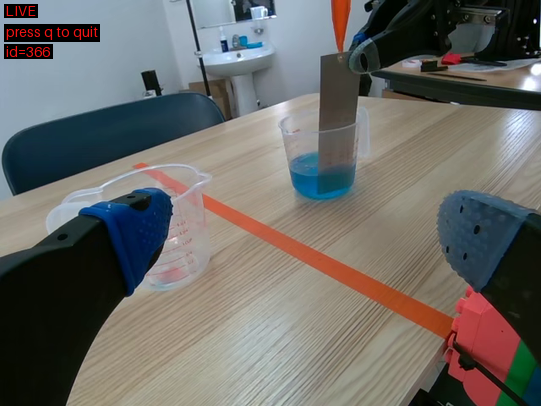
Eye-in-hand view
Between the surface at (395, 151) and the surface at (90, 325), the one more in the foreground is the surface at (90, 325).
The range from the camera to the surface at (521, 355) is 17.3 cm.
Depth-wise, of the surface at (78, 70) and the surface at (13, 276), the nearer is the surface at (13, 276).
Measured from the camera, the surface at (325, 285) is 27.0 cm away.
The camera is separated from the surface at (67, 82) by 203.1 cm.
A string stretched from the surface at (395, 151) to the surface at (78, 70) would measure 224.6 cm.
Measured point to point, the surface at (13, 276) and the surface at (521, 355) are 22.1 cm apart.
